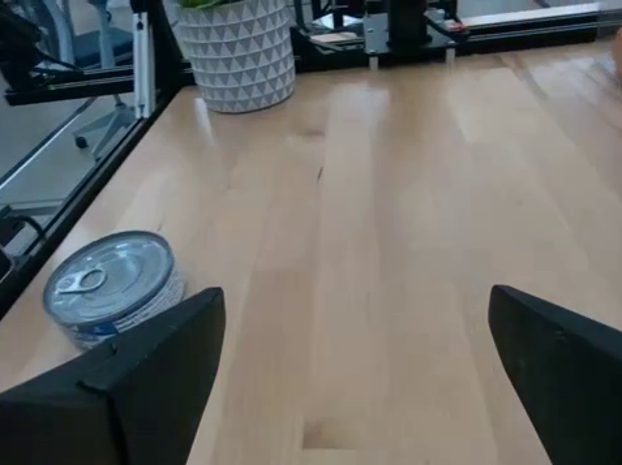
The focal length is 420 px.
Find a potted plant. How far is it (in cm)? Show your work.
Location: (234, 30)
Endpoints: (187, 56), (292, 56)
Apparent span = 292 - 187 = 105 px
Actual span ≈ 12.9 cm
Depth = focal length · actual span / apparent span = 420 · 12.9 / 105 = 51.6 cm
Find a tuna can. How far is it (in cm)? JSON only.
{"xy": [118, 284], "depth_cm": 27.6}
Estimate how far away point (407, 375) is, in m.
0.23
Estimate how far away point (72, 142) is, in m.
2.58
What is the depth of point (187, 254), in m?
0.34
